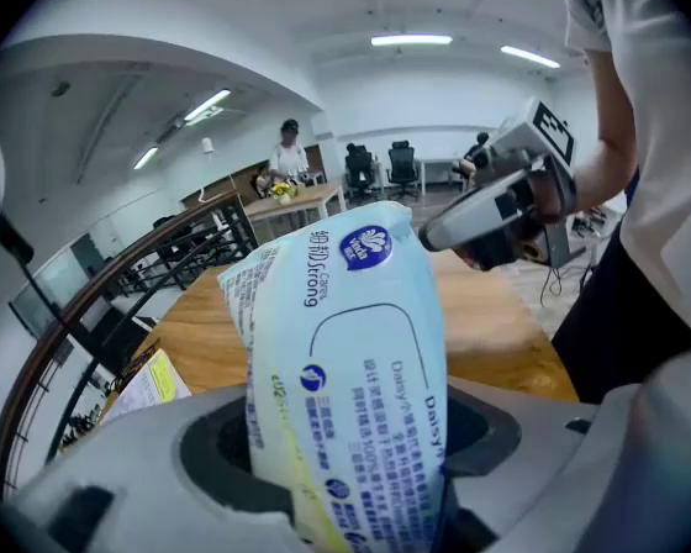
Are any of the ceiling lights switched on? Yes, several are lit.
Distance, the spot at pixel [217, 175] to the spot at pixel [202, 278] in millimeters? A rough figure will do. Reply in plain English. My estimate is 5362 millimeters.
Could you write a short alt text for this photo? A wide-angle view of a gripper holding a pale blue Vinda package over a wooden table in a bright office.
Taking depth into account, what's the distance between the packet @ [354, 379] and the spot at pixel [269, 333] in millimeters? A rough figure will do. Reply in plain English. Estimated: 39 millimeters.
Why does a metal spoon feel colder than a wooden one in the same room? Metal conducts heat away from your hand faster than wood does, so it feels colder even at the same temperature.
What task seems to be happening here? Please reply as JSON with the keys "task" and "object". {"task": "gripping and handling a package above a table", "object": "pale blue Vinda package"}
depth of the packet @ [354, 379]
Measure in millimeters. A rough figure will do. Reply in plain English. Depth: 62 millimeters.
